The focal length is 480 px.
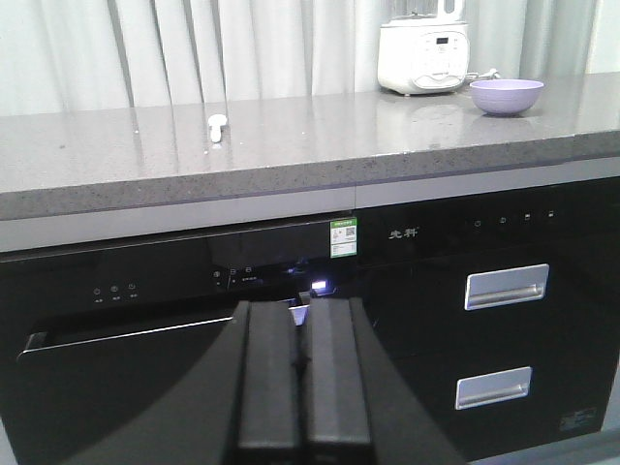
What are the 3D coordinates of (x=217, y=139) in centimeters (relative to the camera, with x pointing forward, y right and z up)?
(85.8, -14.6, 13.1)

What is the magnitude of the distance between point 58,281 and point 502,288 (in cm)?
75.2

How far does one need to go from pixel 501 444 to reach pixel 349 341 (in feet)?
3.80

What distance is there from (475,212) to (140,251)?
550 millimetres

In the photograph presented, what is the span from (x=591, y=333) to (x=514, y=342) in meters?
0.18

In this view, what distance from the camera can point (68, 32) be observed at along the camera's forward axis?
3.840 ft

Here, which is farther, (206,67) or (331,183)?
(206,67)

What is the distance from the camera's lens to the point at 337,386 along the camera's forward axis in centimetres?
8.3

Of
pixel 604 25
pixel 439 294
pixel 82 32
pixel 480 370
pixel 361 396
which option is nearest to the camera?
pixel 361 396

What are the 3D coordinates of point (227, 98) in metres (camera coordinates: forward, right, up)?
(1.287, -0.193, 0.308)

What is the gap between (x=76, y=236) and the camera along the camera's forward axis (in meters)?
0.69

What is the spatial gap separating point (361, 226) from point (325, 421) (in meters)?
0.72

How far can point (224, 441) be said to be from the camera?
0.218ft

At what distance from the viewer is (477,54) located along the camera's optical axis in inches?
54.61

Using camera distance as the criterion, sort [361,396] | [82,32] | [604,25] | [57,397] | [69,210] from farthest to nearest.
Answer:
[604,25] > [82,32] > [57,397] > [69,210] > [361,396]

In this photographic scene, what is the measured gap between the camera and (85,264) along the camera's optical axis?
702 millimetres

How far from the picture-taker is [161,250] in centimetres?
71.8

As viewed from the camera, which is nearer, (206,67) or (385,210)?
(385,210)

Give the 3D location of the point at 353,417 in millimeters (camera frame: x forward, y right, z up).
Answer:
(76, 8, -32)

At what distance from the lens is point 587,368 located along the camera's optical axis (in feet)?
3.38

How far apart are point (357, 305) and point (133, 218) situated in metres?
0.64

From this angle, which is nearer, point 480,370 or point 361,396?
point 361,396

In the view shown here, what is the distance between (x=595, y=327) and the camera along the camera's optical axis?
98.7cm
